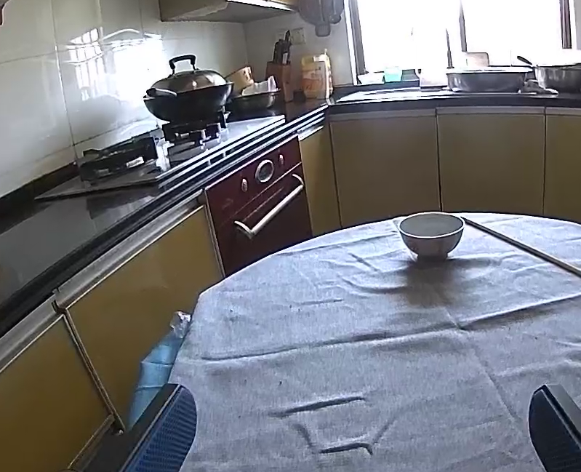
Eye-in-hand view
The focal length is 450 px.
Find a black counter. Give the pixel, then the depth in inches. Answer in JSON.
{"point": [19, 262], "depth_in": 23.6}
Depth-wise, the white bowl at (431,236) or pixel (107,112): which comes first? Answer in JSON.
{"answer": "white bowl at (431,236)"}
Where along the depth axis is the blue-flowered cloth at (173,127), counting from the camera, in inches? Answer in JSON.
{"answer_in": null}
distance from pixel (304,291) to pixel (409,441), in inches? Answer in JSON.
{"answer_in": 13.9}
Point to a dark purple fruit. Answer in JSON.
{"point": null}
